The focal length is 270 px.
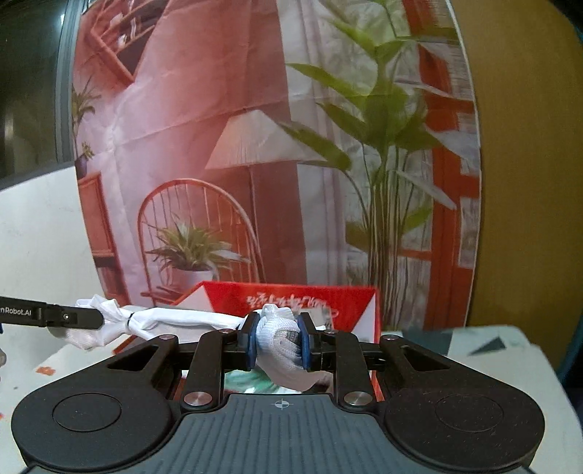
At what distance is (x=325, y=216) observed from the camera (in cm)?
58.2

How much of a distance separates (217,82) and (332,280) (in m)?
0.547

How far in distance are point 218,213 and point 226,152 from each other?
153 mm

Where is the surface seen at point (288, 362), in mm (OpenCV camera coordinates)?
(4, 51, 122)

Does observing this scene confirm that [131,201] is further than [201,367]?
Yes

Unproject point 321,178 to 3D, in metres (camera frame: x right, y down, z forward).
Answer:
(0.086, -0.162, 0.556)

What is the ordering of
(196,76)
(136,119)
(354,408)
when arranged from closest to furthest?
(354,408) < (196,76) < (136,119)

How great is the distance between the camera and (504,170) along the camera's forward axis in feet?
1.286

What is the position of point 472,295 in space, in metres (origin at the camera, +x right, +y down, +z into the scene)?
(0.442, 0.094, 0.510)

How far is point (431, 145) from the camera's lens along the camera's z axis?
1.486 ft

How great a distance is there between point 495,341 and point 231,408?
547 mm

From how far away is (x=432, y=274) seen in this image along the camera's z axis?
533 mm

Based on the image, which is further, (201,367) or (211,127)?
(211,127)

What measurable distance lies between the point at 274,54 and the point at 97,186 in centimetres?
72.5

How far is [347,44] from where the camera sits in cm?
42.6

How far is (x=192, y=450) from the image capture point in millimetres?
40

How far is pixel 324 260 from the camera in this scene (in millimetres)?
619

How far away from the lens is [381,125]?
47.4 cm

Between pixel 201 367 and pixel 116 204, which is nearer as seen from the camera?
pixel 201 367

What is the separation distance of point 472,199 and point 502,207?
0.072m

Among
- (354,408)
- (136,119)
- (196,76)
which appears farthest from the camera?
(136,119)

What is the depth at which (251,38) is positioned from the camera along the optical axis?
476mm

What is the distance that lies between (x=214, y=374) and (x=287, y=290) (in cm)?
37.0
